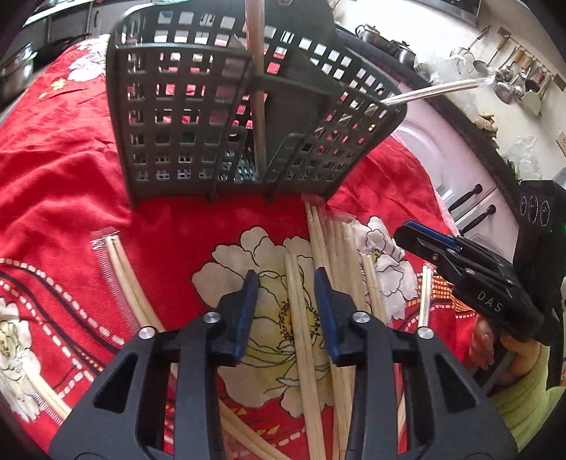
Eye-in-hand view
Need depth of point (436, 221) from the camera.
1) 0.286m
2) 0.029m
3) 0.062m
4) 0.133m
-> 1
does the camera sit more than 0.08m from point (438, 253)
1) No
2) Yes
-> 2
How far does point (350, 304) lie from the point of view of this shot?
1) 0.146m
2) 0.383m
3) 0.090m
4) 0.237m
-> 3
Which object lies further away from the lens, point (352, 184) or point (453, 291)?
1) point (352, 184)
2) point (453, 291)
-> 1
